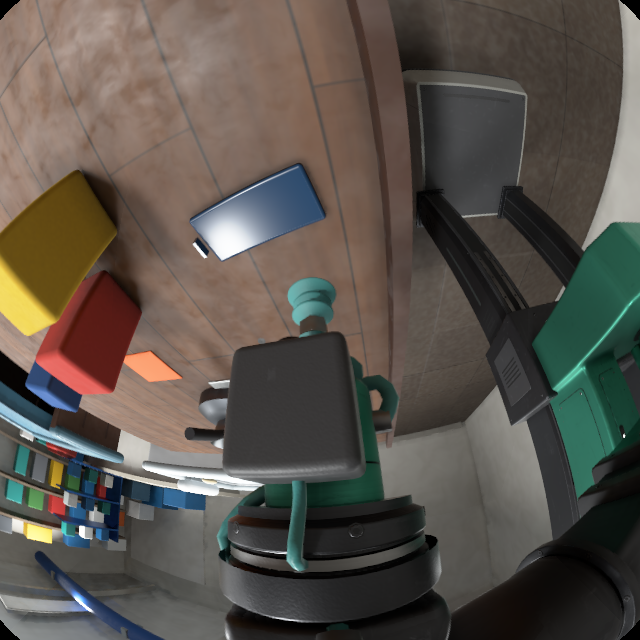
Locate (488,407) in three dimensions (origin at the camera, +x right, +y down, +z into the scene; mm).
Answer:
(2454, 1275, 3167)

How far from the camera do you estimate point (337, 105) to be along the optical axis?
0.16m

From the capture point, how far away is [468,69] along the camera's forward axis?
544 mm

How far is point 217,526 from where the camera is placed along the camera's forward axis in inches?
148.88

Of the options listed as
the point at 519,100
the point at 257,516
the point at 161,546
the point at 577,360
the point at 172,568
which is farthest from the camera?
the point at 161,546

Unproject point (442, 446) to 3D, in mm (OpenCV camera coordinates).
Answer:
(2195, 2267, 4017)

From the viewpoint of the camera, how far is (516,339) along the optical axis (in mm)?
361

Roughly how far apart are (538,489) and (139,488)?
6.00 meters

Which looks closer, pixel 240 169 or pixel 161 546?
pixel 240 169

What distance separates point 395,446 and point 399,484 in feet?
2.34

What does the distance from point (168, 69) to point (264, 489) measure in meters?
0.27

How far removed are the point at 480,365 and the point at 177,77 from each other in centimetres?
290.5

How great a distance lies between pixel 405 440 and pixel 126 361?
4.76m

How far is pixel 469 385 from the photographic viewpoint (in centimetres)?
273.5

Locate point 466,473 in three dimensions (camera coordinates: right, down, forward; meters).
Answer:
(2.560, 2.682, 3.584)

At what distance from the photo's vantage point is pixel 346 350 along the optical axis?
0.07 metres

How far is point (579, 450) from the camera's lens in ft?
0.68

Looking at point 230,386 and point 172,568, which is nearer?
point 230,386

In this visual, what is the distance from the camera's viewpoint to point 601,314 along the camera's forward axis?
0.17 meters

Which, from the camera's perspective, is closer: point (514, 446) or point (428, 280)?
point (428, 280)

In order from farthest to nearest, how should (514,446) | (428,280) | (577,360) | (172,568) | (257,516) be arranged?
(172,568)
(514,446)
(428,280)
(577,360)
(257,516)

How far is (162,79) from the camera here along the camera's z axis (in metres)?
0.12

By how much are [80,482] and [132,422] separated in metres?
4.89
